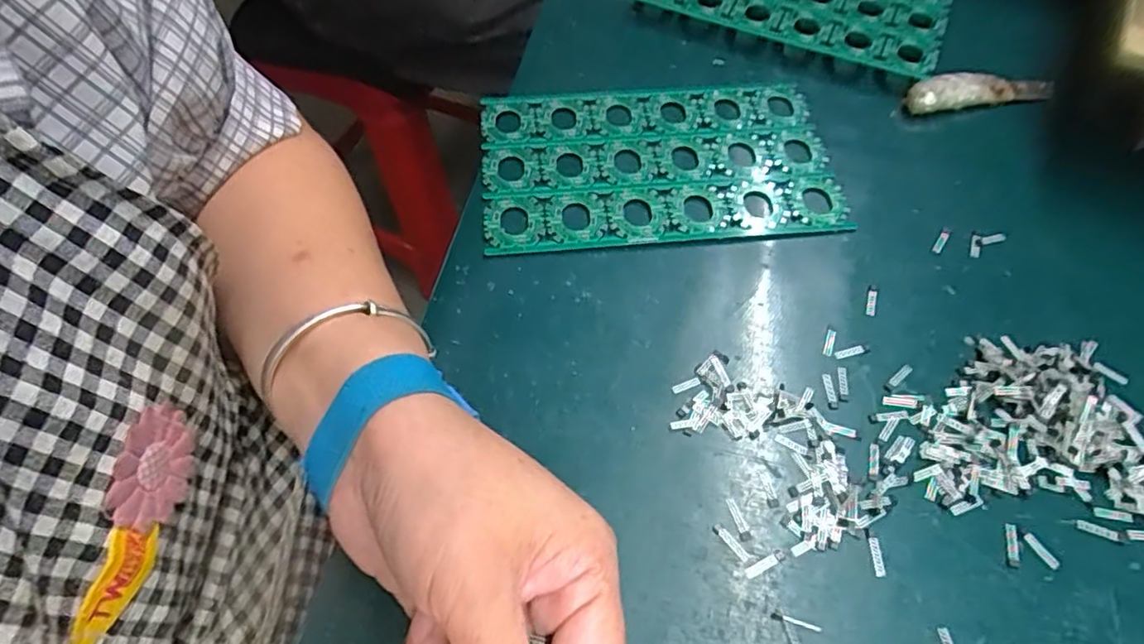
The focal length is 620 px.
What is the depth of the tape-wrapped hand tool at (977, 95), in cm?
40.1
